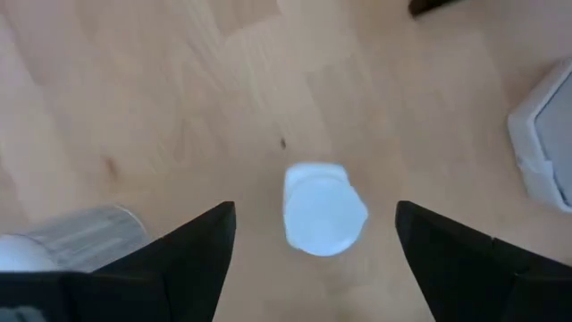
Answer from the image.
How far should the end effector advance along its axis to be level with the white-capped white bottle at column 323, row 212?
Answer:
Counting only the direction the gripper points, the white-capped white bottle at column 323, row 212 is ahead of the jaw tips by 2.2cm.
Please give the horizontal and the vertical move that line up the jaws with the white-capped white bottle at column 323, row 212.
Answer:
The in-plane displacement between the gripper axis and the white-capped white bottle at column 323, row 212 amounts to 0.6cm right and 1.3cm down.
